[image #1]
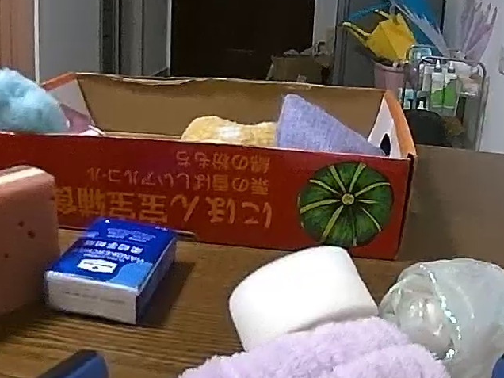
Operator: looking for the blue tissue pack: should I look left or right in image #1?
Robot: left
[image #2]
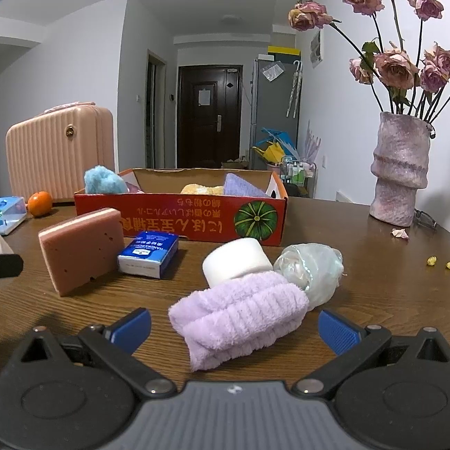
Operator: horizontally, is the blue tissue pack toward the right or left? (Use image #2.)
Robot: left
